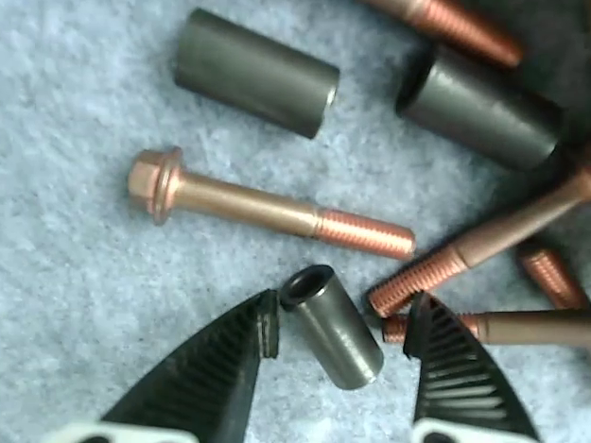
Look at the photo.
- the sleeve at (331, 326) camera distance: 0.113 metres
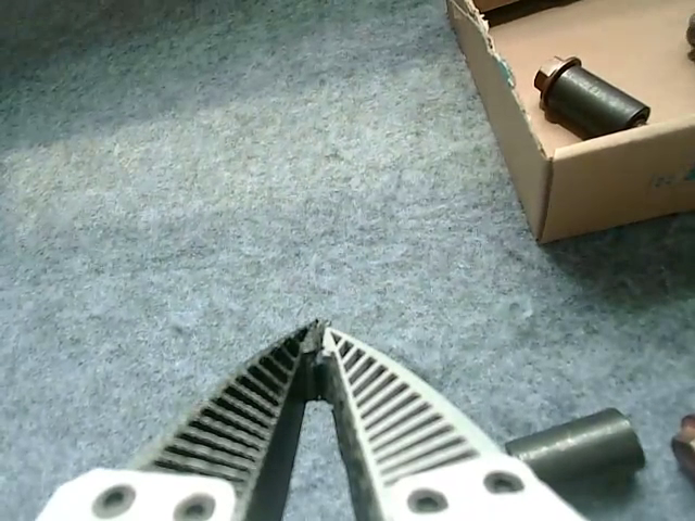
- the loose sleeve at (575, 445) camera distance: 0.140 metres
